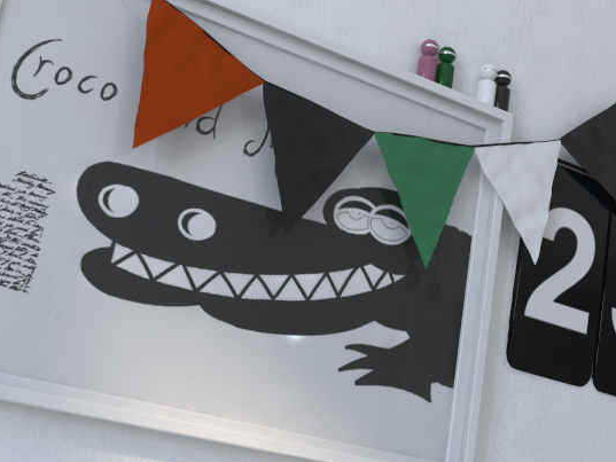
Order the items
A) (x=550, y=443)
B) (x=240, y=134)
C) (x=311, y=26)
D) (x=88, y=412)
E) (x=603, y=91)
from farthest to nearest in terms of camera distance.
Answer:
(x=603, y=91), (x=550, y=443), (x=311, y=26), (x=240, y=134), (x=88, y=412)

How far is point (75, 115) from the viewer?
106 centimetres

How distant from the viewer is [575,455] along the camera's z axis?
1372 millimetres

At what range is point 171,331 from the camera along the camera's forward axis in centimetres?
108

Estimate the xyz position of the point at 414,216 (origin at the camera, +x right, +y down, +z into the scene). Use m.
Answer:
(0.13, -0.02, 1.25)

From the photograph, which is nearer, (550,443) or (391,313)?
(391,313)

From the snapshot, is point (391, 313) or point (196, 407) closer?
point (196, 407)

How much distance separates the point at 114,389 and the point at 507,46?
2.42 ft

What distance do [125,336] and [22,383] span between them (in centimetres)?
11

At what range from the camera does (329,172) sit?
3.89ft

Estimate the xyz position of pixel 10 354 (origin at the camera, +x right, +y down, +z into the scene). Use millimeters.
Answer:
(-290, 121, 994)

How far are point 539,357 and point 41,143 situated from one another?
28.0 inches

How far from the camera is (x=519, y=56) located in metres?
1.43

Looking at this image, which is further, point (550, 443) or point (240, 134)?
point (550, 443)

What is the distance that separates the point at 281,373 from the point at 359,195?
0.24 meters

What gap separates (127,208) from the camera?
1.08 meters

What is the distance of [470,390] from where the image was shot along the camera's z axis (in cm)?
127

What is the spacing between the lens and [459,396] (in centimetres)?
126

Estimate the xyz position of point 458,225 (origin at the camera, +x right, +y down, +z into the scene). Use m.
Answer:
(0.19, -0.01, 1.30)

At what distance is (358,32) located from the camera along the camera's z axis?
50.8 inches

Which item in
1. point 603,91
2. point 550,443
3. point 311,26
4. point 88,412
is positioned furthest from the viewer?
point 603,91

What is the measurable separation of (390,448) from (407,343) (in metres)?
0.13

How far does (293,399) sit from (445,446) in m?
0.22
